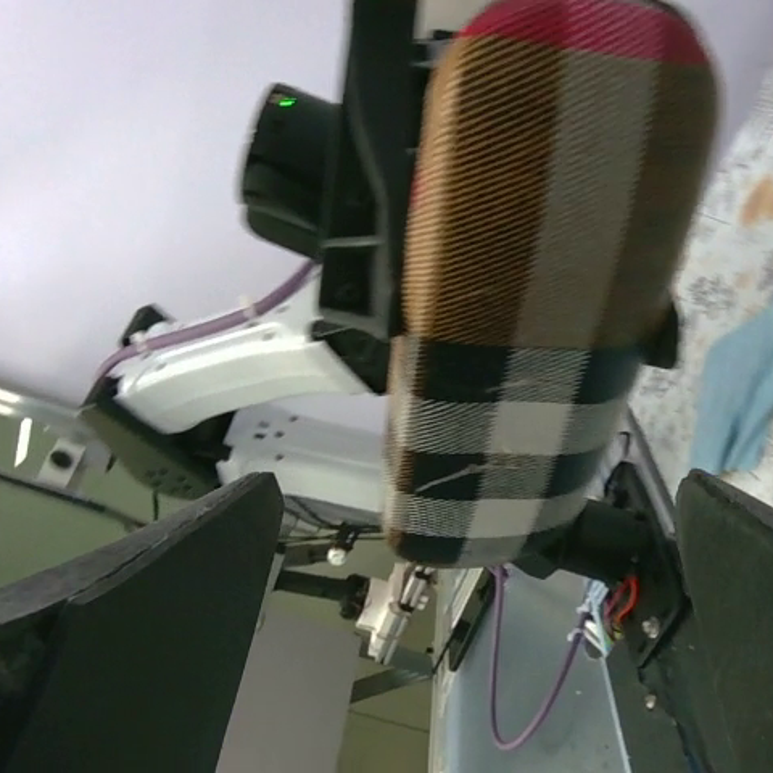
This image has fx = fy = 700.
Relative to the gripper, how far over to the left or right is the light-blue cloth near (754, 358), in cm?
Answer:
Maybe 20.2 cm right.
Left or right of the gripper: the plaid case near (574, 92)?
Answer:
Right, no doubt.
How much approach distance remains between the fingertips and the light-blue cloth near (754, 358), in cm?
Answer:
Close to 26.4 cm.
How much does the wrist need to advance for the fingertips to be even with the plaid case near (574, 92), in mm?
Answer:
About 39 mm, forward only.
